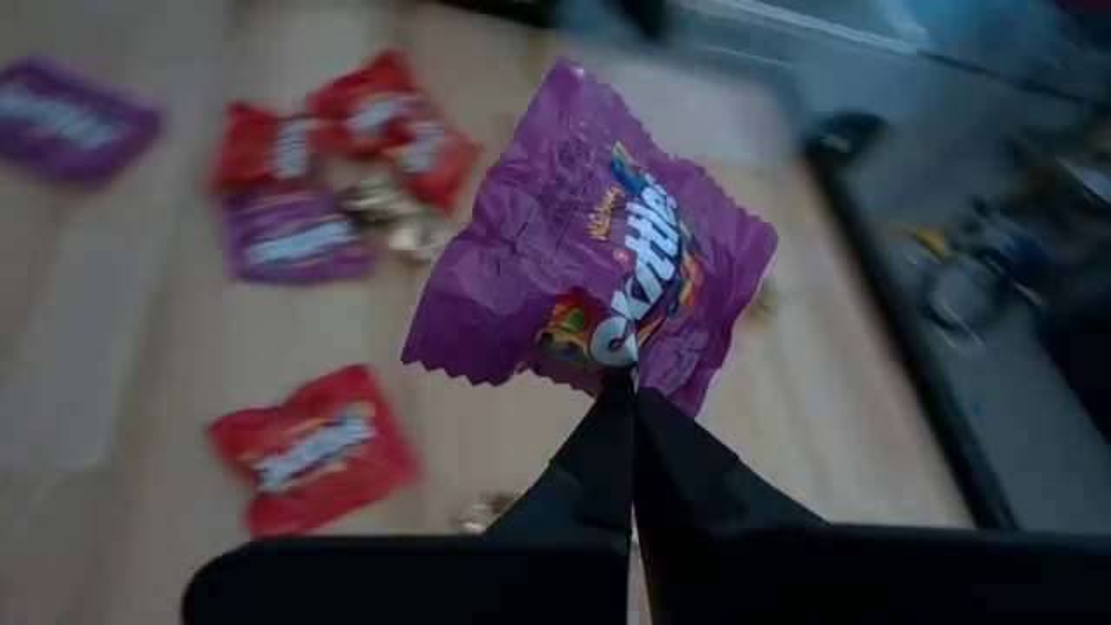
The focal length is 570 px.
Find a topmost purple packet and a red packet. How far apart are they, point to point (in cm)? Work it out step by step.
Topmost purple packet: pixel (599, 269), depth ≈ 9.8 cm
Red packet: pixel (318, 450), depth ≈ 27.1 cm
Gap in the image plane ≈ 14.3 cm
Depth gap = 27.1 - 9.8 = 17.3 cm
Straight-line distance = sqrt(gap in the image plane^2 + depth gap^2) = sqrt(14.3^2 + 17.3^2) = 22.4 cm
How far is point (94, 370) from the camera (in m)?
0.267
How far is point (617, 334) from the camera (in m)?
0.097
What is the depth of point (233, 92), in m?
0.378
